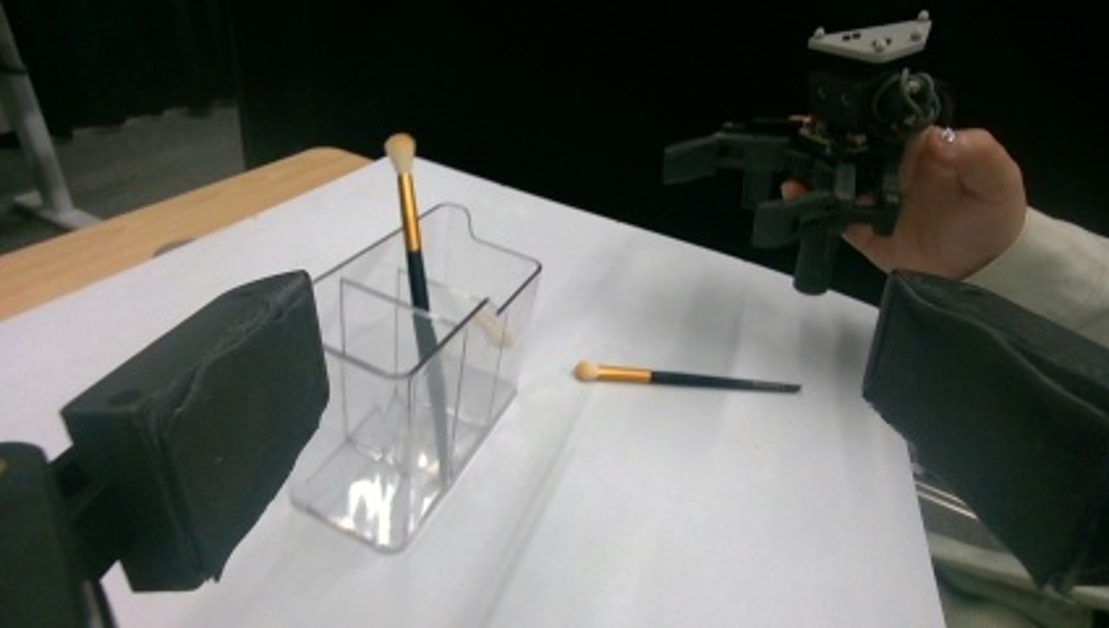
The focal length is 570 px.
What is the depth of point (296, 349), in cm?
7.6
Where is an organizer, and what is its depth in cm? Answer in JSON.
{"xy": [422, 393], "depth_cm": 20.2}
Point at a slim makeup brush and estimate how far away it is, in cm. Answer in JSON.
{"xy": [589, 372], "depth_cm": 35.8}
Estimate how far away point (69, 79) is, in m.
1.855
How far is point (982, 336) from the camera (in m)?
0.066
